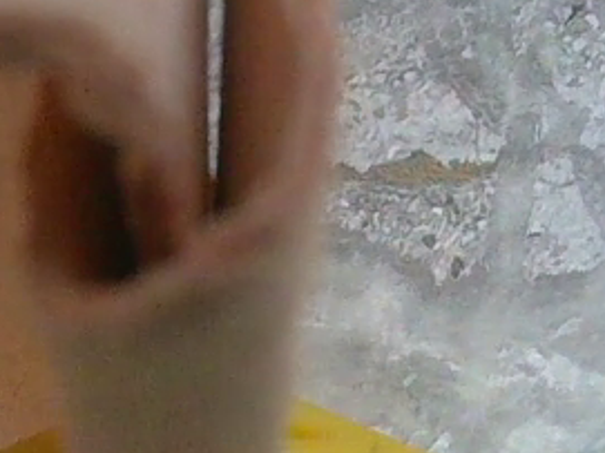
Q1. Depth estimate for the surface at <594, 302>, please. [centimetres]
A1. approximately 15 centimetres

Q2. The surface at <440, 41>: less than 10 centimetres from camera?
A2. no

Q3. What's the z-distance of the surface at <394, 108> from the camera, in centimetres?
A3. approximately 13 centimetres

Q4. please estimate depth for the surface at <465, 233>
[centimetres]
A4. approximately 14 centimetres

